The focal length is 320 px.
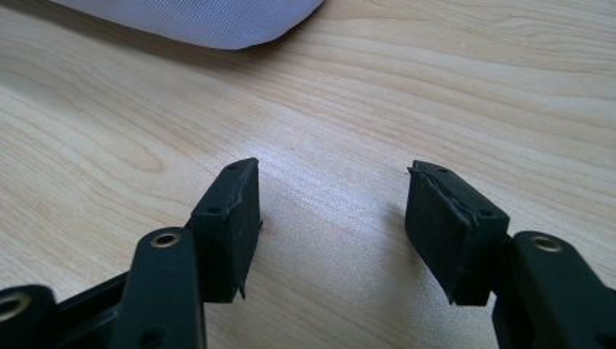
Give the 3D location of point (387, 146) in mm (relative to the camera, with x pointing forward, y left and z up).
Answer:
(124, -31, 11)

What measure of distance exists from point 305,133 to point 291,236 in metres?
0.043

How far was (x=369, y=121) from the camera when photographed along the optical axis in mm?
130

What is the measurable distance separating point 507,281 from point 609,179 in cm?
9.4

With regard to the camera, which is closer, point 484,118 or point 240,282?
point 240,282

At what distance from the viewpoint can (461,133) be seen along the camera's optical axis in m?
0.128

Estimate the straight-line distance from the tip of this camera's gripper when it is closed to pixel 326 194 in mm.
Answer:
3

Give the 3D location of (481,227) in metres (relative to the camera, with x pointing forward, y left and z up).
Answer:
(0.064, -0.035, -0.011)

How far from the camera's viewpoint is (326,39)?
154 mm

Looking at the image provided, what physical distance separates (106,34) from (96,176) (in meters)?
0.083

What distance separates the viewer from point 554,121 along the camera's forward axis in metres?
0.131

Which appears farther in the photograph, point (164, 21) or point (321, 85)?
point (321, 85)

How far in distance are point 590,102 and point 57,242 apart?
216 millimetres

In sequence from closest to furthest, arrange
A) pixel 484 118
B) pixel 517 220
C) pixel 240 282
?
1. pixel 240 282
2. pixel 517 220
3. pixel 484 118

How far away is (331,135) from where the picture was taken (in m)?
0.126

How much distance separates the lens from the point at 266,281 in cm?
9.8

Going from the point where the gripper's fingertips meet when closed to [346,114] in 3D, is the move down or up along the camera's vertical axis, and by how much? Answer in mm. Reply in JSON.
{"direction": "up", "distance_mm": 32}

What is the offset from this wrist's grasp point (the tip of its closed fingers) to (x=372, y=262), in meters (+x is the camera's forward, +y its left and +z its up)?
(-0.011, -0.012, -0.022)

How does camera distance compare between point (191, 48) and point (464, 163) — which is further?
point (191, 48)

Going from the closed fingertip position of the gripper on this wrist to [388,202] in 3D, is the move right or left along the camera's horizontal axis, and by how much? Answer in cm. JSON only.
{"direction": "right", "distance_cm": 2.0}

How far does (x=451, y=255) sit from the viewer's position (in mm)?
70

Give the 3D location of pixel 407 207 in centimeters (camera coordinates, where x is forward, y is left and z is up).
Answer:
(10.2, -3.2, -1.1)

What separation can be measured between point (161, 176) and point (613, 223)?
0.161 metres

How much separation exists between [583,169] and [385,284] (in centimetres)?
9.1

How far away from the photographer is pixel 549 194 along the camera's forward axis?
114 millimetres

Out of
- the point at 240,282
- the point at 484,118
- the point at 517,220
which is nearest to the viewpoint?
the point at 240,282

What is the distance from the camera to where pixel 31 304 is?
0.172ft
